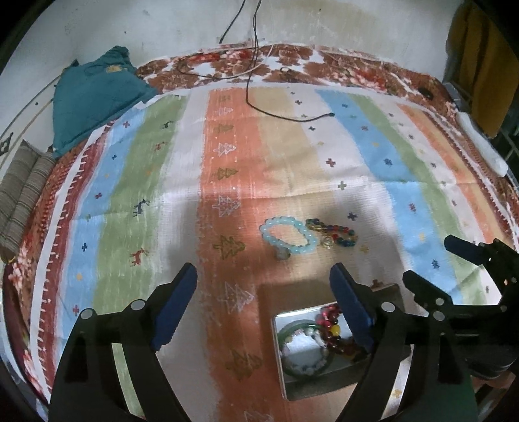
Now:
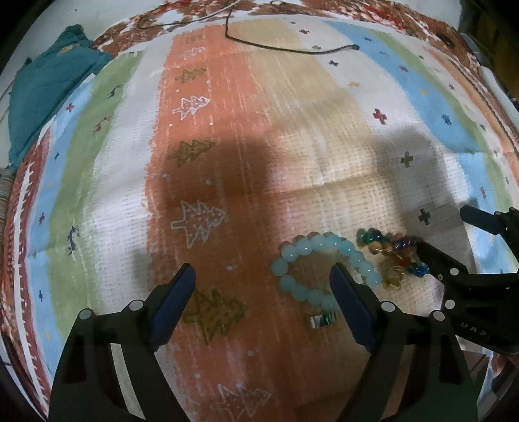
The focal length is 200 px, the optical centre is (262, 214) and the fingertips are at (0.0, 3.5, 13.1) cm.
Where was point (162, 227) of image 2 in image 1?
[207, 206]
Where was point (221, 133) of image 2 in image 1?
[241, 166]
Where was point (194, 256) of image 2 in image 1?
[222, 221]
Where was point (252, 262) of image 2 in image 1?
[251, 226]
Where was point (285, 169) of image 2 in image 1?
[272, 187]
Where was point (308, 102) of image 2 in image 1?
[289, 154]
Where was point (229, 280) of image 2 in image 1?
[238, 233]
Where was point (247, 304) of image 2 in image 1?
[246, 244]
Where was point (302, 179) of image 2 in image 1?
[280, 193]
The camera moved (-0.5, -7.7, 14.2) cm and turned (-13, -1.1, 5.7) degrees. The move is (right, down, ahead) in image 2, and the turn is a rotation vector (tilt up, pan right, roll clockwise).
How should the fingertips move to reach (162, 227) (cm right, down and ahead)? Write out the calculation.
Same point in image 1: (207, 206)
Lens distortion: small
With the camera's turn undone = (207, 206) rotated by (13, 1.1, -5.7) degrees = (207, 165)
Parallax in y = 165 − 227 = -62 px
Pixels from centre = 165 − 214 = -49 px
Depth = (focal length × move down − pixels from centre × move ahead) ÷ parallax = (200 × (-7.7) − (-49) × 14.2) ÷ (-62) = (-1540 − (-695.8)) ÷ (-62) = -844.2 ÷ (-62) = 13.6 cm
Right of the camera ≈ -7.5 cm
Down from the camera ≈ 1.0 cm
Offset = (right, down, depth) − fingertips = (-7.5, 1.0, 13.6) − (0.0, 3.5, 13.1) = (-7.5, -2.5, 0.5) cm
Between the fingers? no
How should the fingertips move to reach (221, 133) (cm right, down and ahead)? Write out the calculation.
Same point in image 1: (241, 166)
Lens distortion: too large to triangulate
Depth ≈ 16.1 cm
Right of the camera ≈ -3.6 cm
Down from the camera ≈ -7.0 cm
Offset = (right, down, depth) − fingertips = (-3.6, -7.0, 16.1) − (0.0, 3.5, 13.1) = (-3.6, -10.5, 3.0) cm
Between the fingers? no
